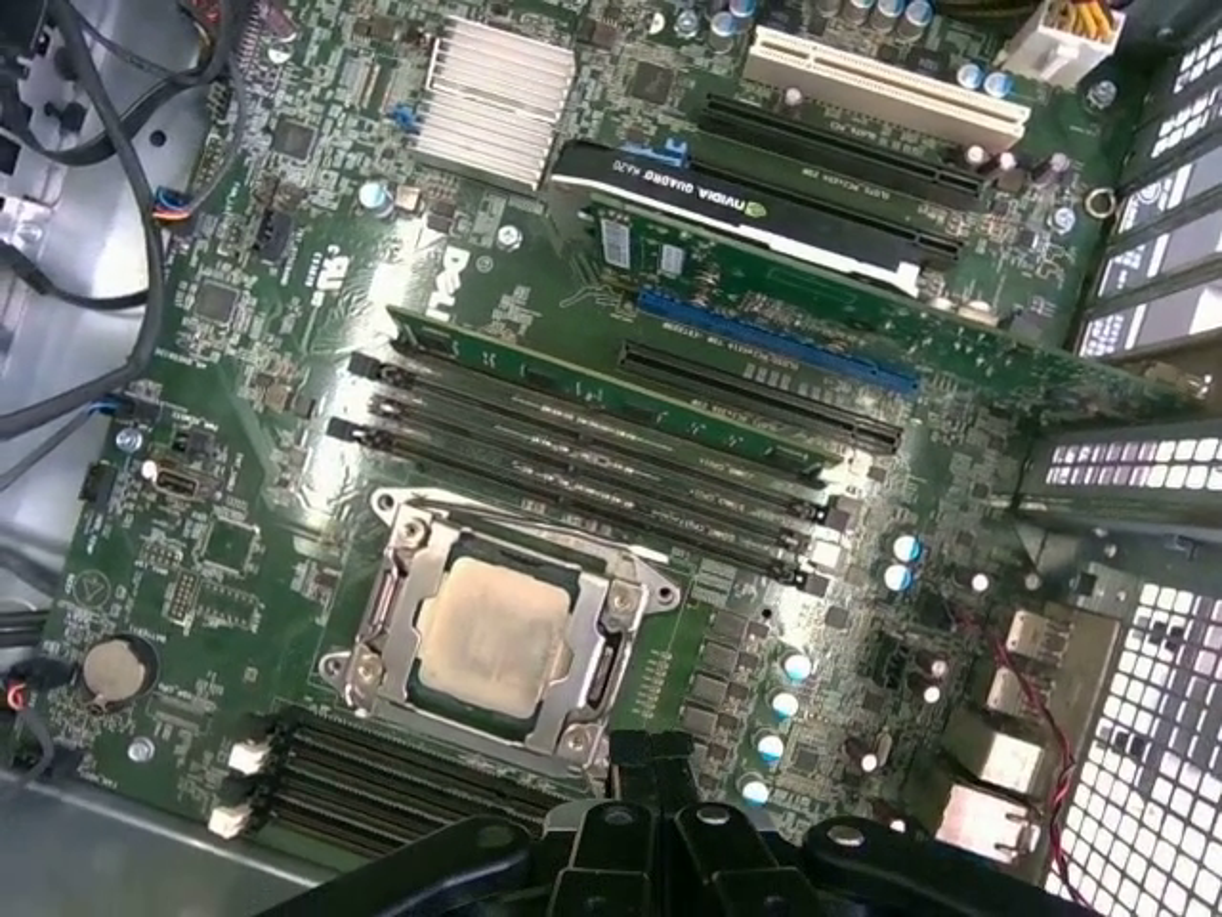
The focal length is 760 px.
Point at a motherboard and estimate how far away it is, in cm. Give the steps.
Position in the image: (503, 463)
Edge pixels: (113, 433), (1030, 433)
Span in pixels = 1030 − 113 = 917 px
Actual span ≈ 29.4 cm
Distance from the camera = focal length × actual span ÷ span in pixels = 760 × 29.4 ÷ 917 = 24.4 cm
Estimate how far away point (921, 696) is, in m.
0.23
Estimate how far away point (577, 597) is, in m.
0.23
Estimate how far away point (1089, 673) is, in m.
0.21
